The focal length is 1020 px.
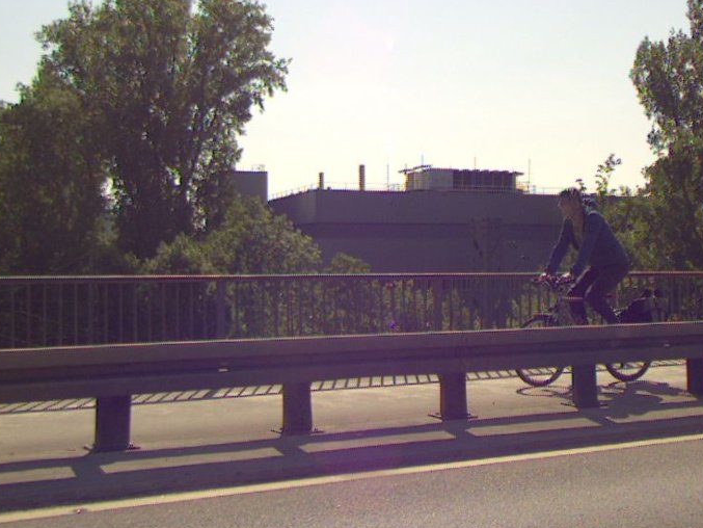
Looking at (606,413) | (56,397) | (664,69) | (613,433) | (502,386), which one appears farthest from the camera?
(664,69)

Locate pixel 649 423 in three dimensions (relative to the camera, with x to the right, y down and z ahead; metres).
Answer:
(2.35, 1.20, 7.96)

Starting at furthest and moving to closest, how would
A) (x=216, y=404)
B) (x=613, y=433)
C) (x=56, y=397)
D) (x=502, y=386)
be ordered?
(x=502, y=386)
(x=216, y=404)
(x=613, y=433)
(x=56, y=397)

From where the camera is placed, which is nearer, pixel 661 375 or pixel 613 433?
pixel 613 433

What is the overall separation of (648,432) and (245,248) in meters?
51.8

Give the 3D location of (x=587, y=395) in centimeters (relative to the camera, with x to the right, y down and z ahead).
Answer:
(199, 106, 854)

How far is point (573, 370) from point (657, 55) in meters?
72.4

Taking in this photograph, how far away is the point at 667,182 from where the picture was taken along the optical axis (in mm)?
49825

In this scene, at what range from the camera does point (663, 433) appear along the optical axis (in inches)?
306

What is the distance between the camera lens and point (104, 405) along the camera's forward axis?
6.69m

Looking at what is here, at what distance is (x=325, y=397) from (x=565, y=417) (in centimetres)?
221

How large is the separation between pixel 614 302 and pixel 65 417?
522 centimetres

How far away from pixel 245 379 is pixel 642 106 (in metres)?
76.1

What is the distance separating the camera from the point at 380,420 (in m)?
7.79

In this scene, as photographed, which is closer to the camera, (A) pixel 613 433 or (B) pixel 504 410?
(A) pixel 613 433

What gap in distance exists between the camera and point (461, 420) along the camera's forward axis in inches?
310

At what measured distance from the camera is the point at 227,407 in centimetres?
851

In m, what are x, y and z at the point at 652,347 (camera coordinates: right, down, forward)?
(2.54, 0.67, 8.54)

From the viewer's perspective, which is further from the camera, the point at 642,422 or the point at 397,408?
the point at 397,408

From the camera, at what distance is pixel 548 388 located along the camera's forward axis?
378 inches

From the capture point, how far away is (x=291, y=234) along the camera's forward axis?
60025 mm

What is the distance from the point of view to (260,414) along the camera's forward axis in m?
8.03

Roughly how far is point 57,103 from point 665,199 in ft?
162
